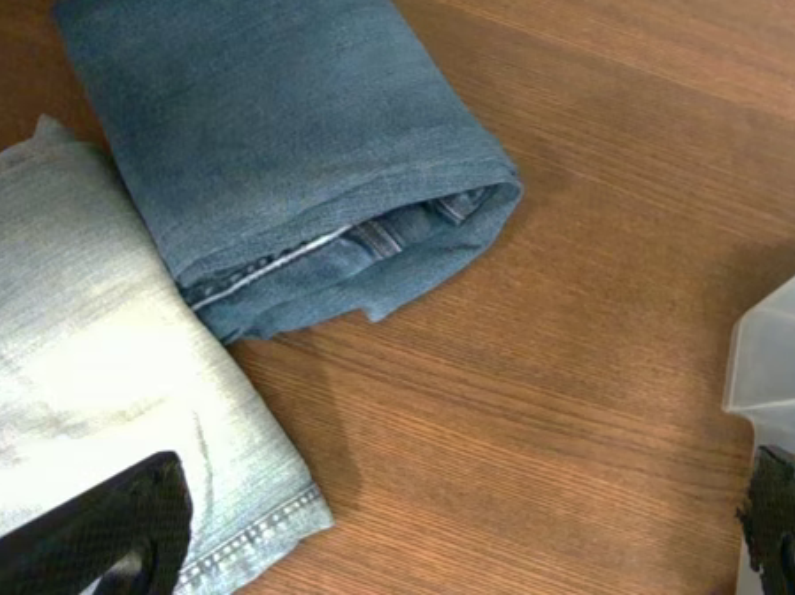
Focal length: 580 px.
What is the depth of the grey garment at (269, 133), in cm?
32.2
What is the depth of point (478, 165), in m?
0.313
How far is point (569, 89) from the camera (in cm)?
40.6
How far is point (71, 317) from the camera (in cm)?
27.3
